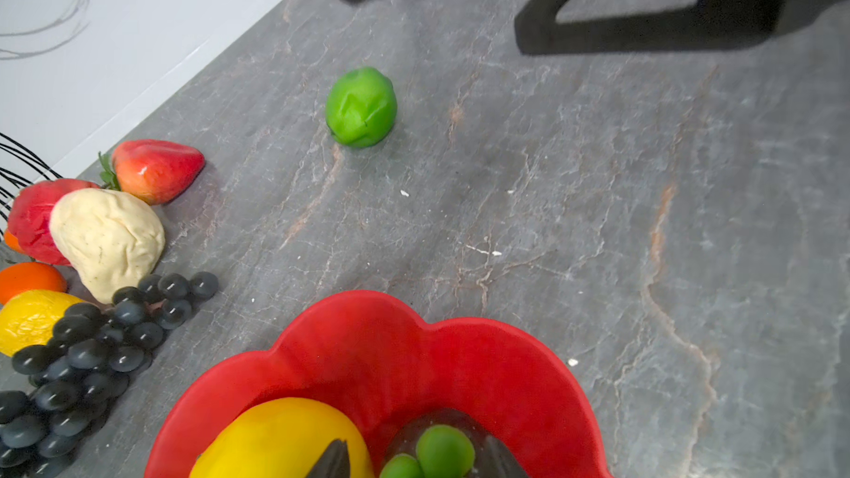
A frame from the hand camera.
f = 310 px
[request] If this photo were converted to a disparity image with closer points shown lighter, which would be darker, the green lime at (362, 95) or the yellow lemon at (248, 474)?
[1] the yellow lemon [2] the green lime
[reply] 2
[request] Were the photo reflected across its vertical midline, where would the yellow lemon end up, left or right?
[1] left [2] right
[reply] 2
